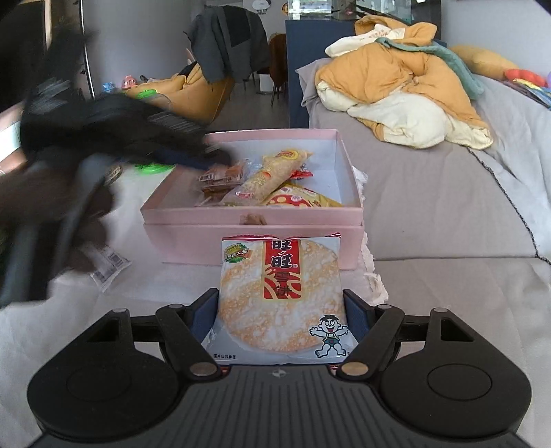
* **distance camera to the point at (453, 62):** 0.641 m
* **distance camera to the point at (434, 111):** 0.581 m
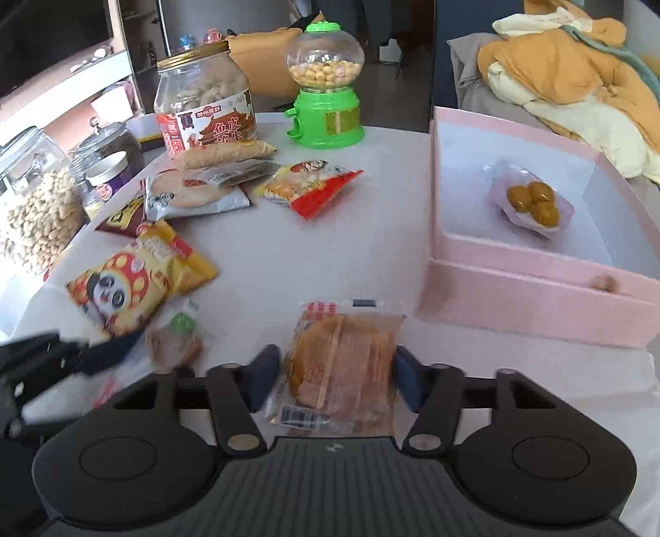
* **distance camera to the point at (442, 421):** 0.063 m
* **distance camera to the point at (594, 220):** 0.231 m
